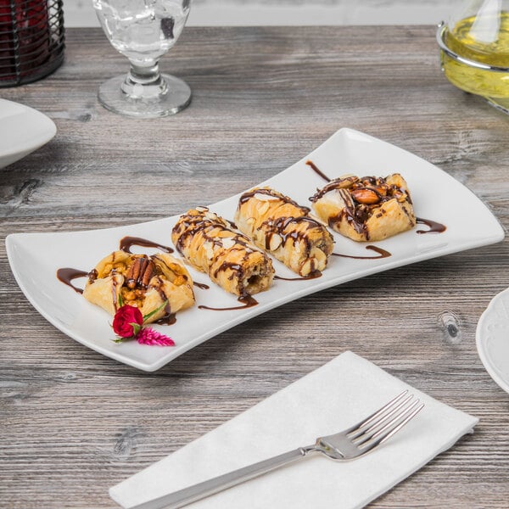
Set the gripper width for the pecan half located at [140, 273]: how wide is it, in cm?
1.4 centimeters

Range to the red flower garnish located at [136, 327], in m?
0.755 meters

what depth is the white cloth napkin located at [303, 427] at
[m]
0.710 meters

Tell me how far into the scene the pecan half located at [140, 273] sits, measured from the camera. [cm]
79.0 centimeters

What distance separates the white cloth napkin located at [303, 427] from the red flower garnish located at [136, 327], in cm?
11.7 centimeters

